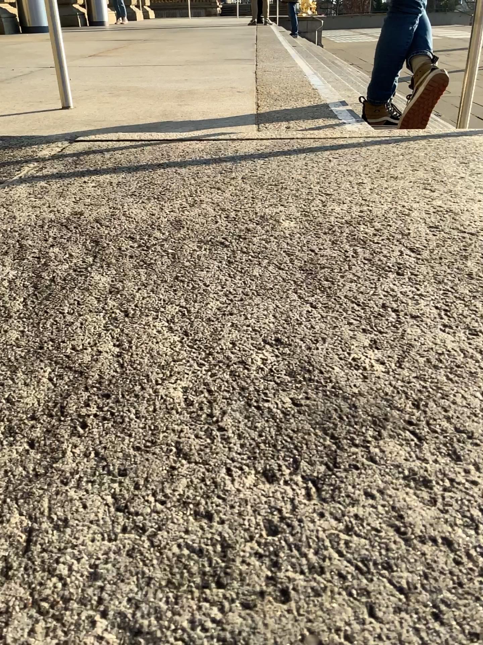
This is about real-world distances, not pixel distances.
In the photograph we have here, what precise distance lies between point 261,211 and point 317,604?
0.62 meters

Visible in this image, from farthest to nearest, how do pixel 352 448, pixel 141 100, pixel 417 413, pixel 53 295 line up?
pixel 141 100, pixel 53 295, pixel 417 413, pixel 352 448

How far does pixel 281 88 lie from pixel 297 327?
228cm

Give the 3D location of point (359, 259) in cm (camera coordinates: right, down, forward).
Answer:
(15, -7, 68)

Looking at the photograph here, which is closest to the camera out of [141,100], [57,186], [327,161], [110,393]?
[110,393]

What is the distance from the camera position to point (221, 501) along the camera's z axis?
1.21ft

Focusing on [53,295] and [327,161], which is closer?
[53,295]

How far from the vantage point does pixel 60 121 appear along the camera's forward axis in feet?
5.97

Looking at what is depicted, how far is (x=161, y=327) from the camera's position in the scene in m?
0.56

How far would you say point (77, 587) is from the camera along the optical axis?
0.32m

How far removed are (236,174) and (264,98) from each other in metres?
1.37

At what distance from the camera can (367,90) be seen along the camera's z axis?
2.05 meters

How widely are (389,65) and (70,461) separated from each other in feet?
6.70

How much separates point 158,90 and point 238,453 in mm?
2408

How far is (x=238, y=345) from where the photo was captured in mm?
528

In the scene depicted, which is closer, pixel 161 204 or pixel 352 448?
pixel 352 448

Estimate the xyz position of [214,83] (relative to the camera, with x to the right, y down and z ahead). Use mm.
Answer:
(-134, -1163, 2674)

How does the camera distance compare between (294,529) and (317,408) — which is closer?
(294,529)

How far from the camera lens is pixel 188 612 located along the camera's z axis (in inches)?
12.2

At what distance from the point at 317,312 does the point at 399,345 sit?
0.10 m

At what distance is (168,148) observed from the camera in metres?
1.33

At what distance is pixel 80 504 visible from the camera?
1.21 feet

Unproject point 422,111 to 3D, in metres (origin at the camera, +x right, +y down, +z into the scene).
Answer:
(0.64, -0.72, 1.88)
